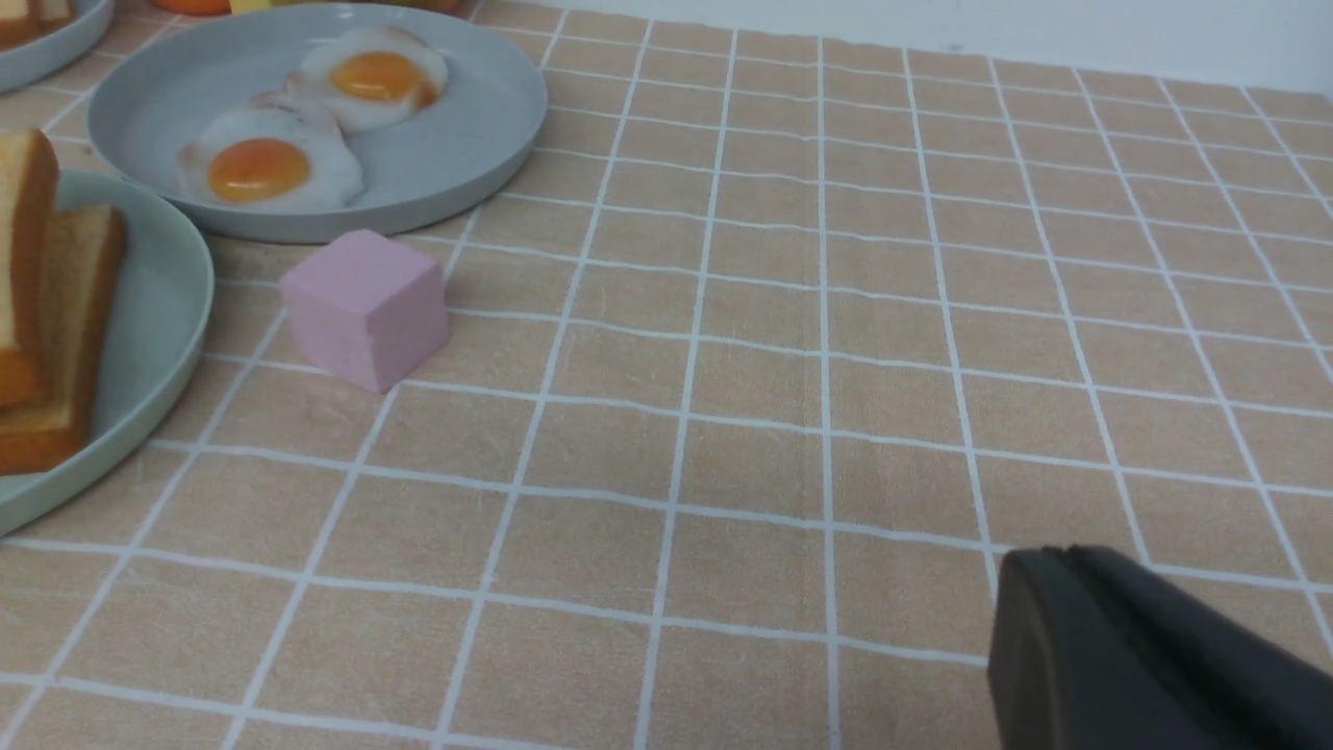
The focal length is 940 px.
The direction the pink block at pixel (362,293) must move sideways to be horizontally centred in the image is right.
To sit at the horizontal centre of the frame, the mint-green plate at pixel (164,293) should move right.
